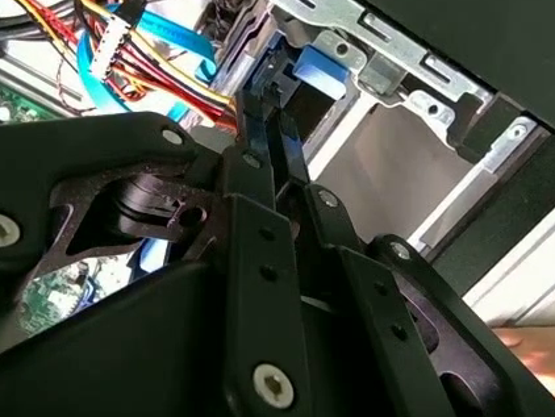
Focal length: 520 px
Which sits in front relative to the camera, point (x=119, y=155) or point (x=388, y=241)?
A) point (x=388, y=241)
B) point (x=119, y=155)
B)
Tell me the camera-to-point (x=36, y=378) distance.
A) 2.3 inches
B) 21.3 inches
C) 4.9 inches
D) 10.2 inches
A)
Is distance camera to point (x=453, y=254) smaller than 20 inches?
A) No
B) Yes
B)
